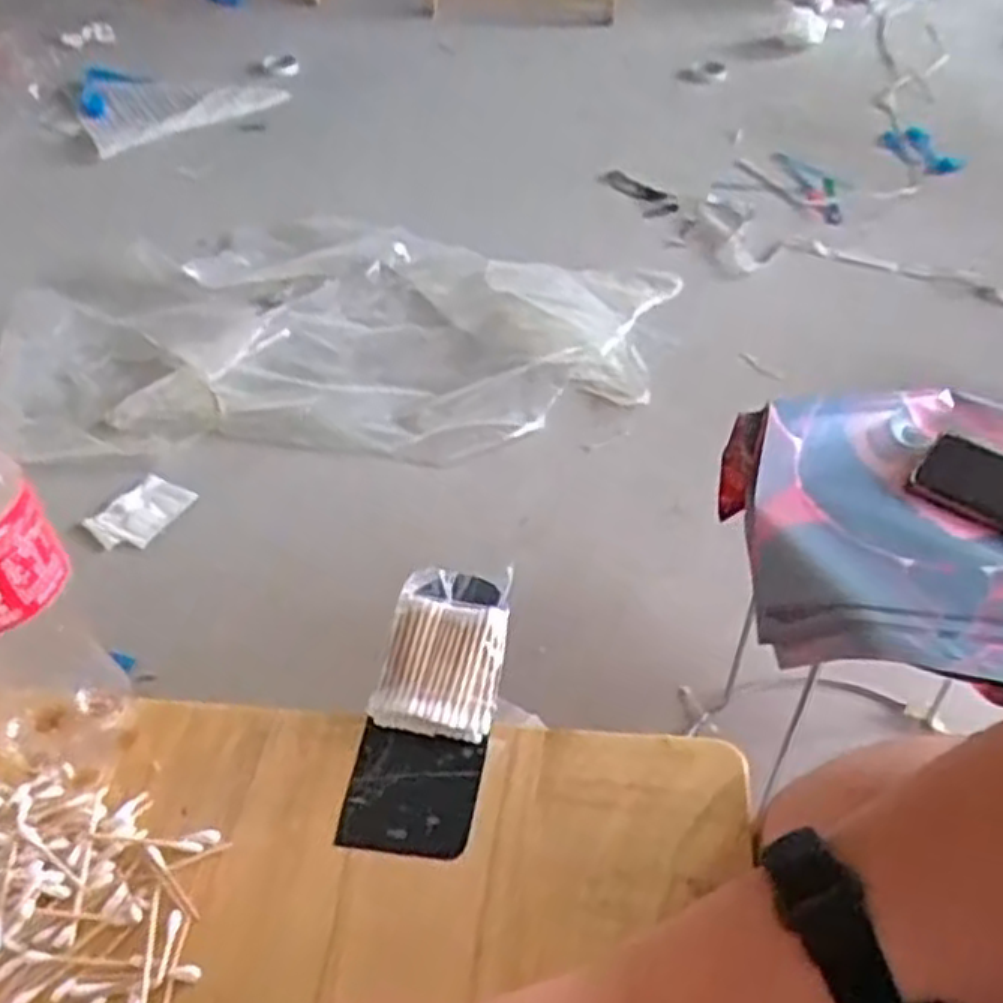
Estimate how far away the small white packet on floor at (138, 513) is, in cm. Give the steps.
Endpoints: (99, 547), (186, 488)
Physical size: about 13.9 cm
Size in the image = sqrt((186 - 99)^2 + (547 - 488)^2) = 105 px
Focal length: about 990 px
Distance = focal length * physical size / size in the image = 990 * 13.9 / 105 = 131.1 cm
